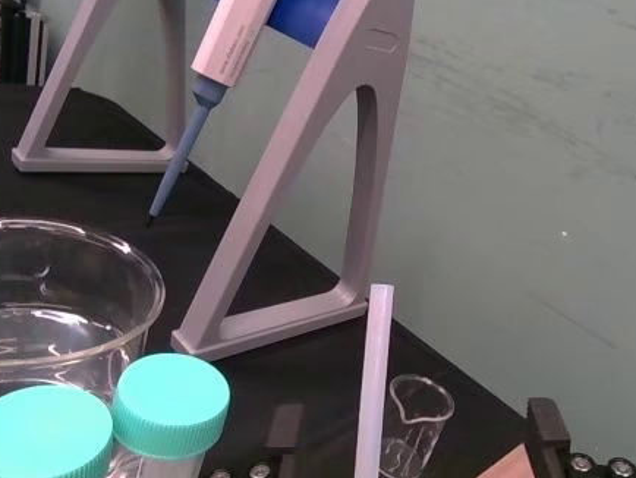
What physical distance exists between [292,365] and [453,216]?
40.9 centimetres

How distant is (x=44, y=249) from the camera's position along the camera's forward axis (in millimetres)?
258

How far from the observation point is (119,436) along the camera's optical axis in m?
0.18

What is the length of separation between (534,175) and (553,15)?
0.18 meters

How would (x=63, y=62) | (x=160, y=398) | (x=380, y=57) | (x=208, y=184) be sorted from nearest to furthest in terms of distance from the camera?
(x=160, y=398) → (x=380, y=57) → (x=63, y=62) → (x=208, y=184)

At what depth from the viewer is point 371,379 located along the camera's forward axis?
163 mm

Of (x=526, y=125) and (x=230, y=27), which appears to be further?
(x=526, y=125)

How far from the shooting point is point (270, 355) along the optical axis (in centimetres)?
41.4

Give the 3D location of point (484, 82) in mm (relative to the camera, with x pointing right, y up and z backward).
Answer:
(206, 194, -693)

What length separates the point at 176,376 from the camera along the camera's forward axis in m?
0.19

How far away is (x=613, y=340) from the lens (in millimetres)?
615

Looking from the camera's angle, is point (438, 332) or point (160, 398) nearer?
point (160, 398)

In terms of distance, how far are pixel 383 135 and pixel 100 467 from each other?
0.928 feet

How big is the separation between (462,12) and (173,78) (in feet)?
1.19

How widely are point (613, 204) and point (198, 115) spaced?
45.3 cm

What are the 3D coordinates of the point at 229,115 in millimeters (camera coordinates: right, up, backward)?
(-158, 225, -1061)

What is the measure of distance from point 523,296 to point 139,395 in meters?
0.59

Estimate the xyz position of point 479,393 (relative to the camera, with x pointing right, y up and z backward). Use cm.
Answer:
(12.3, -11.7, -43.1)

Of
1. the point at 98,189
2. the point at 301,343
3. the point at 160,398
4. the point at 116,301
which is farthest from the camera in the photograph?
the point at 98,189

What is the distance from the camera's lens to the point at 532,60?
0.64m

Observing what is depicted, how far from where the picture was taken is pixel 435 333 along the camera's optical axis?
794mm

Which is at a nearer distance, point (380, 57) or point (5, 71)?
point (380, 57)

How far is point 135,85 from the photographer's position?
133.2 centimetres
